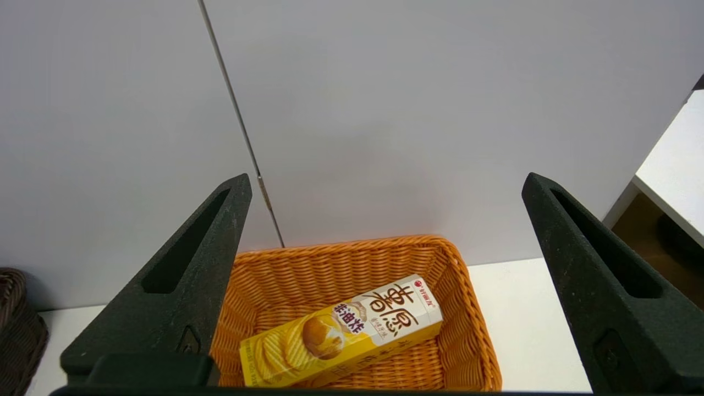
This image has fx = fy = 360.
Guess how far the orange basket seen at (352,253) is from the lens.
44.2 cm.
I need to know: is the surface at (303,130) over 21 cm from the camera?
Yes.
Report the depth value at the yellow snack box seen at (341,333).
37.8 cm.
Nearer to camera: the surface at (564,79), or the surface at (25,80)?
The surface at (25,80).
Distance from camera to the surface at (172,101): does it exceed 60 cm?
No.
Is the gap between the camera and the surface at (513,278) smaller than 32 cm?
No.
